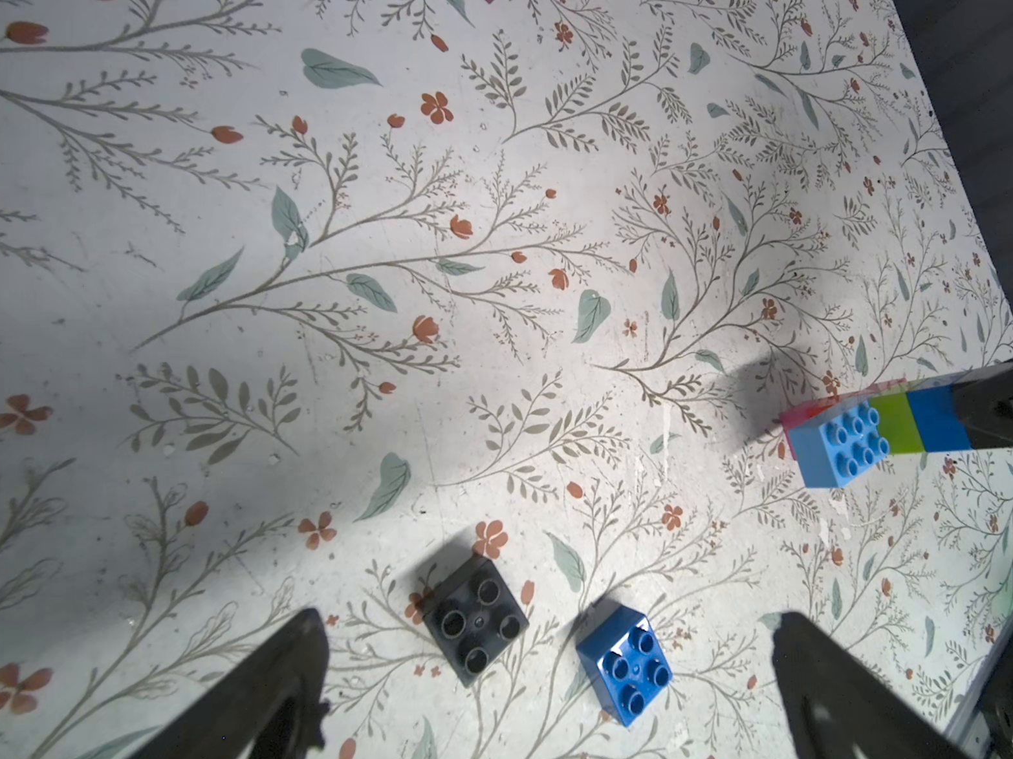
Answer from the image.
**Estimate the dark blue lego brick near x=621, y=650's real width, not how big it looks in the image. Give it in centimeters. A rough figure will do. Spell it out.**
three centimetres

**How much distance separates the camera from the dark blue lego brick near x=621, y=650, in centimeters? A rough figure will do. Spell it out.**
nineteen centimetres

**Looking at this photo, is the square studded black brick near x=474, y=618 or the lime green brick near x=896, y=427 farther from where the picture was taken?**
the lime green brick

